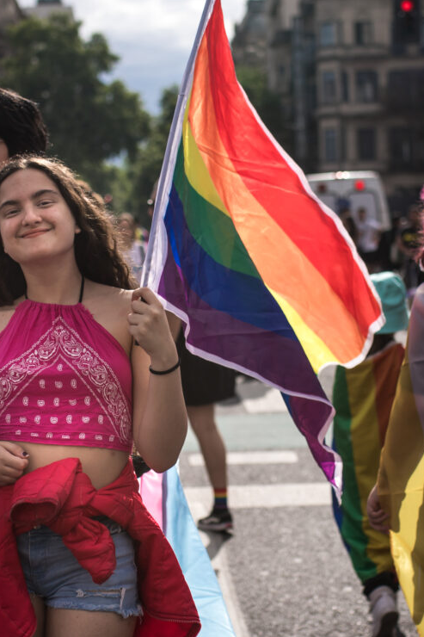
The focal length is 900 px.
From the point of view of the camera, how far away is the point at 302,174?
3.01 m

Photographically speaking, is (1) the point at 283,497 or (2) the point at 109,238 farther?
(1) the point at 283,497

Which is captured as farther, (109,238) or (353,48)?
(353,48)

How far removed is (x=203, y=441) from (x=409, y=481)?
2.55m

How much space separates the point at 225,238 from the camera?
2.75 m

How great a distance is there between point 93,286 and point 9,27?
2343 inches

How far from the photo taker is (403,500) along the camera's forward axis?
126 inches

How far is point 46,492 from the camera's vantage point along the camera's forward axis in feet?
7.08

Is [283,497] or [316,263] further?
[283,497]

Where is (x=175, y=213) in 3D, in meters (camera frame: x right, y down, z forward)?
(-0.11, -0.31, 2.64)

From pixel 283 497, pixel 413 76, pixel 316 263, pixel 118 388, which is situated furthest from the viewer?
pixel 413 76

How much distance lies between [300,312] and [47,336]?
806mm

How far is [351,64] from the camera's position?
5583cm

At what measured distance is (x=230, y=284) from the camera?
2690mm

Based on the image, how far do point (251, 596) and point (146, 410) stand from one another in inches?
103

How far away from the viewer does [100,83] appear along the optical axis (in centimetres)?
5676

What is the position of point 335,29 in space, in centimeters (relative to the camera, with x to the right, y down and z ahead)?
(768, -1789, 5559)

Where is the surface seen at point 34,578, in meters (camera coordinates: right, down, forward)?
(-0.44, 0.65, 2.27)

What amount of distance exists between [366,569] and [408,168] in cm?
5329

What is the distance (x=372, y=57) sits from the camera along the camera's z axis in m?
55.8

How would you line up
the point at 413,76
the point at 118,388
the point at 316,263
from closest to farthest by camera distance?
the point at 118,388
the point at 316,263
the point at 413,76

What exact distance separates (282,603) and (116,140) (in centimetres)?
5442

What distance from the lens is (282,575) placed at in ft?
16.1
